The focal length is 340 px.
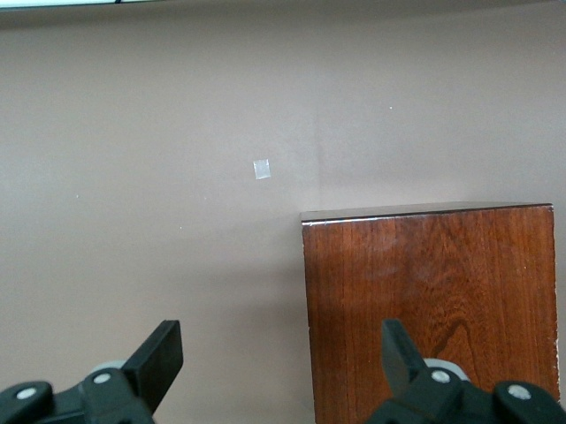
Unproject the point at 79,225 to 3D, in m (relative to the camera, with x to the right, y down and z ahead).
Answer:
(-0.348, 0.017, 0.574)

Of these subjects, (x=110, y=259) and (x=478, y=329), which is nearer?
(x=478, y=329)

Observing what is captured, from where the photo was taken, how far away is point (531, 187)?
545 millimetres

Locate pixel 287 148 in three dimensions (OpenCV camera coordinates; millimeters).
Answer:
(3, -109, 556)

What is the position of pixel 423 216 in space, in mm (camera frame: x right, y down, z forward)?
(140, 1, 348)

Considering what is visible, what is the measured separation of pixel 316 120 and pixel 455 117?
0.222 m

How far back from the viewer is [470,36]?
1.761 ft

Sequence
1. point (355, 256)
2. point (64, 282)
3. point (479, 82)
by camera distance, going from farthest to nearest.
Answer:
point (64, 282) → point (479, 82) → point (355, 256)

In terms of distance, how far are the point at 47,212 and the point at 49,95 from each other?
0.639 ft

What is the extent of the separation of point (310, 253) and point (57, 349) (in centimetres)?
51.6

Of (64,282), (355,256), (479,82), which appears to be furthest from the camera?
(64,282)

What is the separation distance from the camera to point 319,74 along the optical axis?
0.548m

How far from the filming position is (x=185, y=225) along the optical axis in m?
0.567

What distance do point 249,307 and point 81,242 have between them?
11.99 inches

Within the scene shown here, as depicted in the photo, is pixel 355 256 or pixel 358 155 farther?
pixel 358 155

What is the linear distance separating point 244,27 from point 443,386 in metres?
0.582

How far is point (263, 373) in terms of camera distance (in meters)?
0.573

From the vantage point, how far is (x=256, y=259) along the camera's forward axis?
0.566 metres

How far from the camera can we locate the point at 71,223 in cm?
57.4

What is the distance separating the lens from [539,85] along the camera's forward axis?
21.11 inches

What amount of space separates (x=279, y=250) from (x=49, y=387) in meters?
0.464

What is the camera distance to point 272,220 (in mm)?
562
